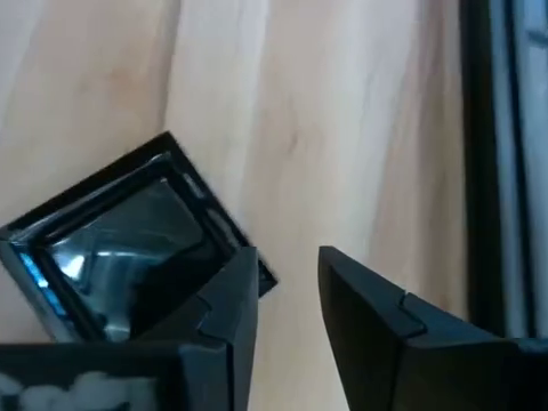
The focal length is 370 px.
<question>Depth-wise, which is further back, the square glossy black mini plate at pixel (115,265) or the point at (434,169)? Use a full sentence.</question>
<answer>Of the square glossy black mini plate at pixel (115,265) and the point at (434,169), the more distant from the viewpoint is the point at (434,169).</answer>
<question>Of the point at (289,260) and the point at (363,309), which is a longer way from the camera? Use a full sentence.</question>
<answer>Given the point at (289,260) and the point at (363,309), the farther one from the lens is the point at (289,260).</answer>
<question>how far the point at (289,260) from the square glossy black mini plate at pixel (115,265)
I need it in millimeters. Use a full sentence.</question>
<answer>The point at (289,260) and the square glossy black mini plate at pixel (115,265) sit about 60 mm from each other.</answer>
